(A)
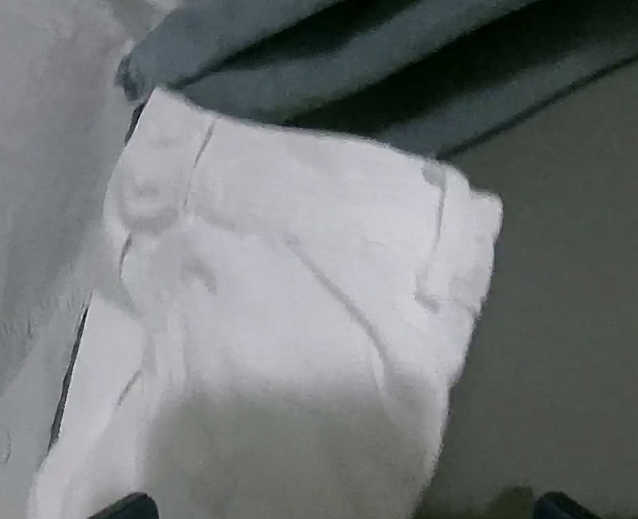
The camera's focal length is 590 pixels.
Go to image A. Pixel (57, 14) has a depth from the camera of 461 millimetres.
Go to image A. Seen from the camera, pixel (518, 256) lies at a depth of 186 millimetres.
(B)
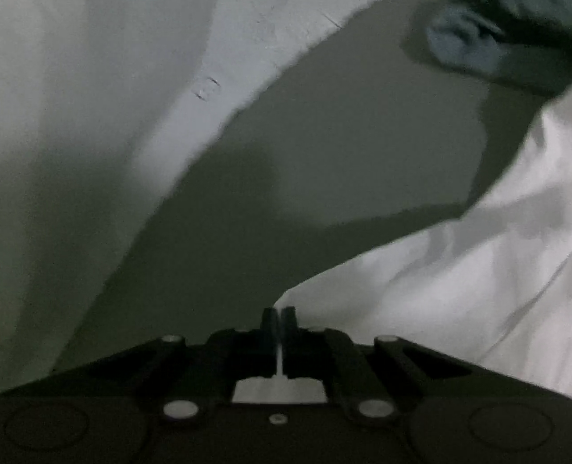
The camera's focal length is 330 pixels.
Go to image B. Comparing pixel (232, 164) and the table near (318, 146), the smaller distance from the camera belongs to the table near (318, 146).
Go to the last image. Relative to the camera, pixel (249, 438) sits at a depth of 48 millimetres.
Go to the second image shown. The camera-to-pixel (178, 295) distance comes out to 326 millimetres.
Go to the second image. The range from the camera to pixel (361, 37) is 335 millimetres.
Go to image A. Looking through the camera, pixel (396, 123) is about 235 millimetres away.
